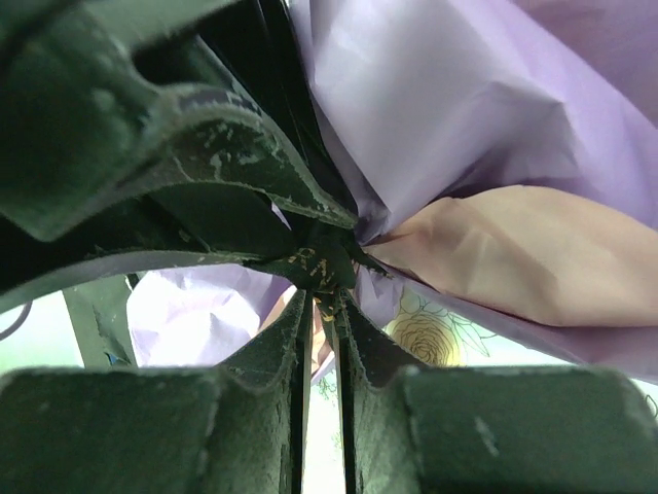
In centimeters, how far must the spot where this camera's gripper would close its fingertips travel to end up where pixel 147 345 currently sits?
9.4

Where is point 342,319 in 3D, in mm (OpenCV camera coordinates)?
(4, 19, 109)

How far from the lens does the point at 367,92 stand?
7.8cm

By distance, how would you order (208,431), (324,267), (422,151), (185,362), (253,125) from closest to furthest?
(208,431)
(253,125)
(422,151)
(324,267)
(185,362)

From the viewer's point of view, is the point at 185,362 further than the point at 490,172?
Yes

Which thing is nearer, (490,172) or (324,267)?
(490,172)

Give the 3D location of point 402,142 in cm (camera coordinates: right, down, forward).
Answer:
(1.6, -2.3, 8.8)

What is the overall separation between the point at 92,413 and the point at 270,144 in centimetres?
5.5

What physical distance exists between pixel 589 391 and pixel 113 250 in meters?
0.085

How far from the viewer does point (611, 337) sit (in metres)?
0.104

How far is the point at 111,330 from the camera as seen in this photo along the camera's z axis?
362mm

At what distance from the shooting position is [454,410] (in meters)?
0.031

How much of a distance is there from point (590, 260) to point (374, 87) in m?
0.067

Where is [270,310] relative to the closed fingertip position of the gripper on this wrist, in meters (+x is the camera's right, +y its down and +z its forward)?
(-0.024, 0.011, 0.036)

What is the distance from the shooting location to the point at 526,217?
0.350 ft

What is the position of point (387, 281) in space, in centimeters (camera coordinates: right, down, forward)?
(2.7, 1.5, 18.3)

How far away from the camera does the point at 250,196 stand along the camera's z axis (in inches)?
4.69

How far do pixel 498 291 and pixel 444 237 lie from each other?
26 mm

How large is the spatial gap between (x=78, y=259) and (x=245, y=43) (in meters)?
0.062

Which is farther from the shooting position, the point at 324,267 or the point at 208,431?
the point at 324,267

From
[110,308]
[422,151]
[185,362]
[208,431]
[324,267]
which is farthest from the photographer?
[110,308]

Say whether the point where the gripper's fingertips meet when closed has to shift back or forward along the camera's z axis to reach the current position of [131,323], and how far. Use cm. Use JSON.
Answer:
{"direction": "forward", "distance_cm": 4.1}

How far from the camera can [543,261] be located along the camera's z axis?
0.106m

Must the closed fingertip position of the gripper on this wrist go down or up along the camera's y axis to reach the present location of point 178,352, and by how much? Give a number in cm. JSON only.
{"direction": "down", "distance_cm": 3.0}

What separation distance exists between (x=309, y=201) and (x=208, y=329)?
3.94 inches

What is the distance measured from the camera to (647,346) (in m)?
0.097

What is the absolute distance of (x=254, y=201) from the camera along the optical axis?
0.395 feet
